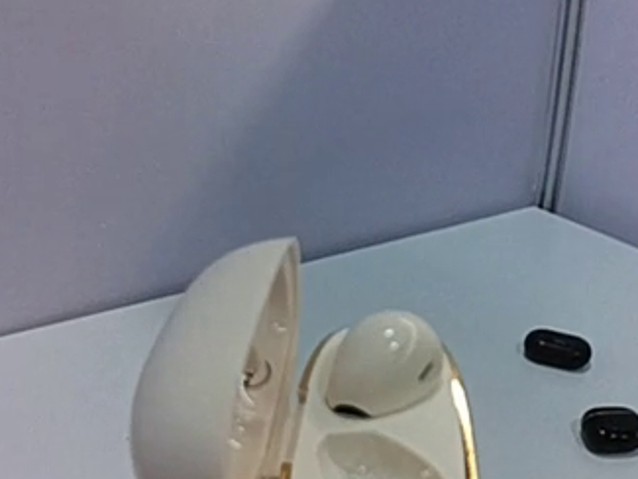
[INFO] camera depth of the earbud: 8.6 centimetres
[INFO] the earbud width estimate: 1.5 centimetres
